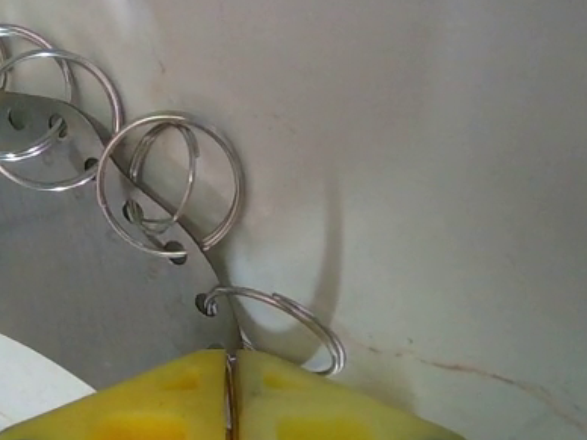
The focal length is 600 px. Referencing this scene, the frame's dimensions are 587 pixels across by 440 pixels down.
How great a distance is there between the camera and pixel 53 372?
126 millimetres

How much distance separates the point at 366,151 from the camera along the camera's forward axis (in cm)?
8.6

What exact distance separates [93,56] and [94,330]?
5.3 cm

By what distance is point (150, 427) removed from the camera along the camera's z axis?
73 millimetres

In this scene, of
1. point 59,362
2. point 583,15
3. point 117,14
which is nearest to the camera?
point 583,15

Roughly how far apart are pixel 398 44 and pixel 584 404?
0.056 m

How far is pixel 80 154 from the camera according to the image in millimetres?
99

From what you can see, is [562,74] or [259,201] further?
[259,201]

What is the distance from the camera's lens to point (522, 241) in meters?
0.083

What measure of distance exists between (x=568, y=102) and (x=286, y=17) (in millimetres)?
38

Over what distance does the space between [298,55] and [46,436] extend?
2.29 inches

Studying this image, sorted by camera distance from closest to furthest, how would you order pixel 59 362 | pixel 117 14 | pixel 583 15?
1. pixel 583 15
2. pixel 117 14
3. pixel 59 362

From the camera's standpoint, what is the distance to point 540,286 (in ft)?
0.278

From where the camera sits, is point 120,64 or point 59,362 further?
point 59,362

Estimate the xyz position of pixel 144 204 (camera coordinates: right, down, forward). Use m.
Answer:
(-0.025, -0.003, 0.098)

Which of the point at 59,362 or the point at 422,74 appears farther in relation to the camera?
the point at 59,362

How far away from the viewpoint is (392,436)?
0.070 meters

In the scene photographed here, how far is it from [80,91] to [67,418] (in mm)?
55

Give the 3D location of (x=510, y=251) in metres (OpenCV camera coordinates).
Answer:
(0.029, 0.004, 0.084)

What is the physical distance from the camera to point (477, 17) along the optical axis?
7.5cm

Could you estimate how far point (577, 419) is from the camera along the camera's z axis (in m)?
0.090

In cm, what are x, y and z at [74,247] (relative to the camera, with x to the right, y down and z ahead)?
(-4.1, 0.5, 10.9)
